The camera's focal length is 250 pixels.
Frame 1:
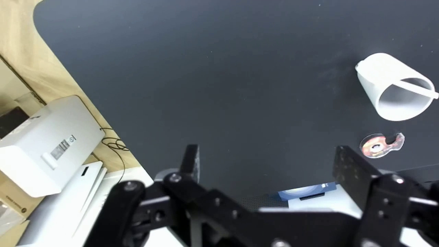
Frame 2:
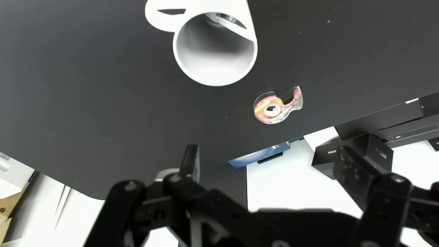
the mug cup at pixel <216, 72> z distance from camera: 295 mm
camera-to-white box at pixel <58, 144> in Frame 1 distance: 1445 mm
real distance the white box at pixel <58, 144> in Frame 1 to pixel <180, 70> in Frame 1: 1222 mm
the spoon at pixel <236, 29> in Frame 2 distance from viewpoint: 259 mm
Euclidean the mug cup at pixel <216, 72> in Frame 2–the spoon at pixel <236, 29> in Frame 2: 55 mm
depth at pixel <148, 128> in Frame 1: 697 mm
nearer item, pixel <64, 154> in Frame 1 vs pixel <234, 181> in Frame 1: pixel <234, 181> in Frame 1
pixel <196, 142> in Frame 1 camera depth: 706 mm
